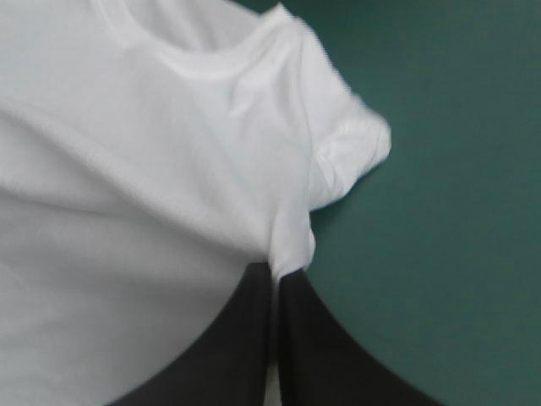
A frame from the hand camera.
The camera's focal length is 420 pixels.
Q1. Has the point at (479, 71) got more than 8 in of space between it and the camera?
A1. Yes.

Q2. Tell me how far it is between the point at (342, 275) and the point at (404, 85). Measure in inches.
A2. Around 6.4 in.

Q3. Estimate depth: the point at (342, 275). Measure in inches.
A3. Around 12.1 in.

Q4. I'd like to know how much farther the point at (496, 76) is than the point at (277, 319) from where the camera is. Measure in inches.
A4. Around 9.4 in.

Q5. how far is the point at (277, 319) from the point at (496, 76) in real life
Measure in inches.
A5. Around 12.8 in.

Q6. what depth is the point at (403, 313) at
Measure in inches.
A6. Around 11.8 in.

